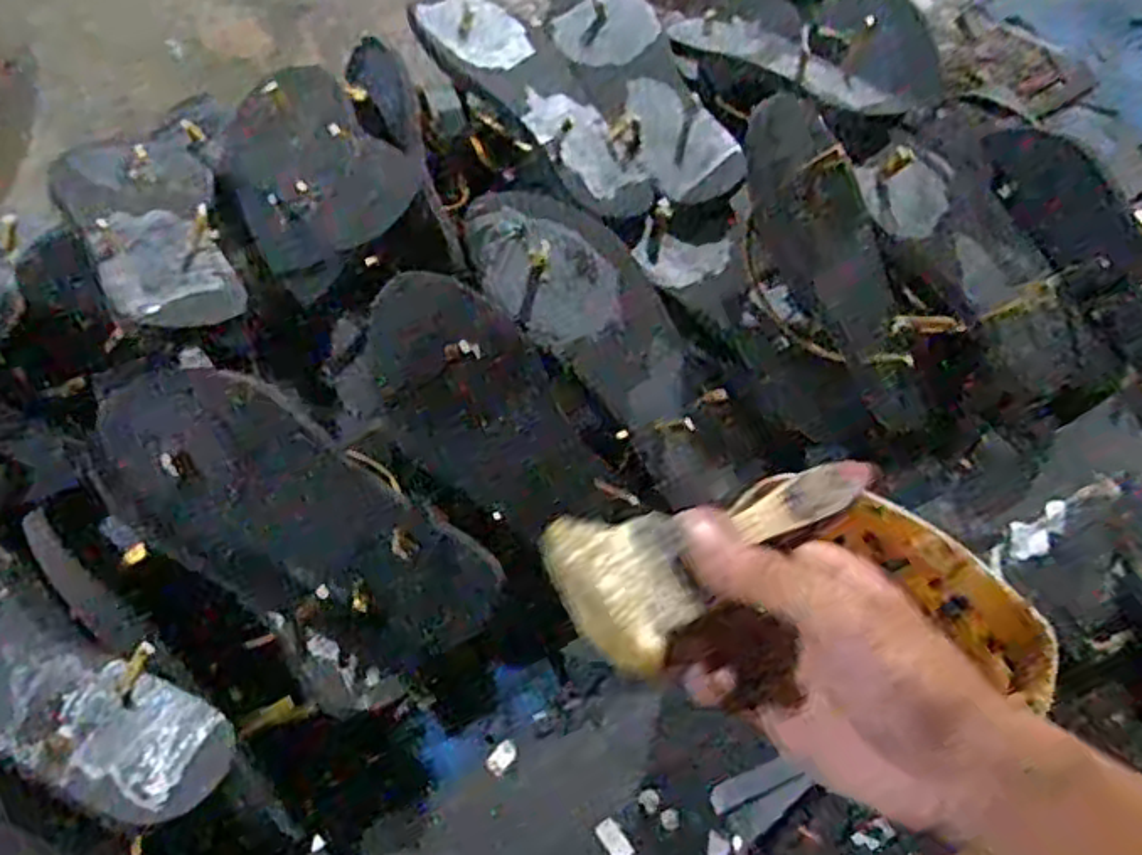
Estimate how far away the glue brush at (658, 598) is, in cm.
36.2
